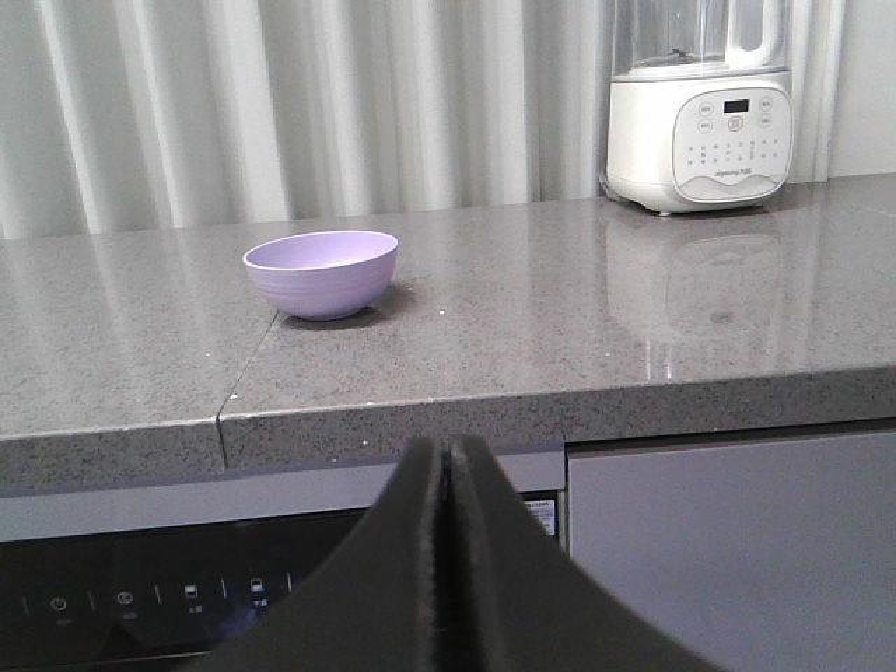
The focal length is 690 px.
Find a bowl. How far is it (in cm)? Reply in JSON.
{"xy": [325, 273], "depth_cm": 55.8}
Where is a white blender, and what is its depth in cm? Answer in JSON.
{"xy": [702, 115], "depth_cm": 82.5}
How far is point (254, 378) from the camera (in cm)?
50.4
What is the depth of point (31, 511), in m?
0.47
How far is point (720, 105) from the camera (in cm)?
82.4
